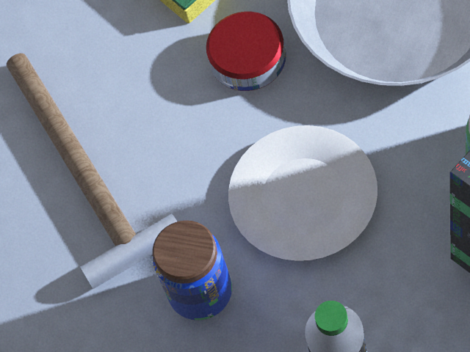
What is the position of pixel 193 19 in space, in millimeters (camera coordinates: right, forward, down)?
(-46, 1782, -176)

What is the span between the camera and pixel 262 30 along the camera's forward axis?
1.727 meters

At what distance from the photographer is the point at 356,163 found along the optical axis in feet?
5.474

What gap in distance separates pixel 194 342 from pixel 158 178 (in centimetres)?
19.3

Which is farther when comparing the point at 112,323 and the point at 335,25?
the point at 335,25

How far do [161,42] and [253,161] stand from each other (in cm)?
19.2

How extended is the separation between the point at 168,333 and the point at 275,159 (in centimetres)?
21.9

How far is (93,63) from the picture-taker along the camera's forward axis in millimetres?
1777

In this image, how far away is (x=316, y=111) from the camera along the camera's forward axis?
1715 millimetres

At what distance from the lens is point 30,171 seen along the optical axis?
1727 mm

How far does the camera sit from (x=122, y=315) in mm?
1640

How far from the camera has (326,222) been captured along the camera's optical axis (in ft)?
5.421

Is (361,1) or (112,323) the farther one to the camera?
(361,1)

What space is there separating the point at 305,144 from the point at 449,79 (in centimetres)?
17.3

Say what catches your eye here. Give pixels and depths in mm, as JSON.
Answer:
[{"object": "hammer", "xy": [87, 182], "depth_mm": 1684}, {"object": "bottle", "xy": [335, 329], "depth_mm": 1458}]

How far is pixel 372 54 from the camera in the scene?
5.684 ft

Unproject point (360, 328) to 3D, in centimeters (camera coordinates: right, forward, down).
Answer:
(11.8, 149.6, 14.4)
